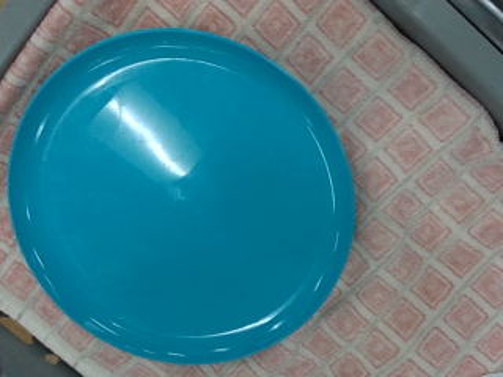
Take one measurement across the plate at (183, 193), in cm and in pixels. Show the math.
True span ~ 17.5 cm
Edges: (10, 196), (352, 196)
Span in pixels = 352 - 10 = 342 px
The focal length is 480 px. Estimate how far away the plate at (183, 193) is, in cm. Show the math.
Distance = focal length * true span / span in pixels = 480 * 17.5 / 342 = 24.6 cm
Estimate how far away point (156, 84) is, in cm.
23.7
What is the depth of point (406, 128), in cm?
23.7
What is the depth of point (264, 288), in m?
0.259
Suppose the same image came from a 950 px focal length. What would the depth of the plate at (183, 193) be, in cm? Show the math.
Distance = focal length * true span / span in pixels = 950 * 17.5 / 342 = 48.6 cm
